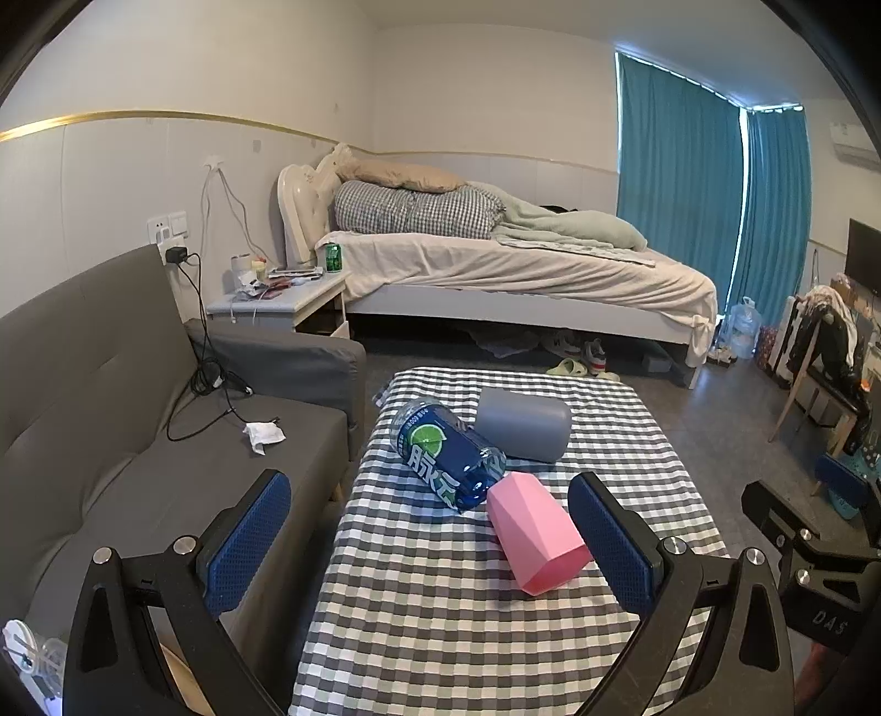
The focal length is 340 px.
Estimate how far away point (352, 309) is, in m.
1.510
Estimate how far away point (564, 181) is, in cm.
231.2
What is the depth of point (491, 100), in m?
2.068
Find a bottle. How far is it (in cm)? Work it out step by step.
Pixel: (445, 451)
Edge pixels: (422, 478), (466, 424)
Apparent size = √((466 − 422)² + (478 − 424)²) = 70 px
True size ≈ 6.5 cm
Depth = focal length × true size / apparent size = 340 × 6.5 / 70 = 31.6 cm
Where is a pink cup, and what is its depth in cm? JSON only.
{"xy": [545, 550], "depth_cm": 20.2}
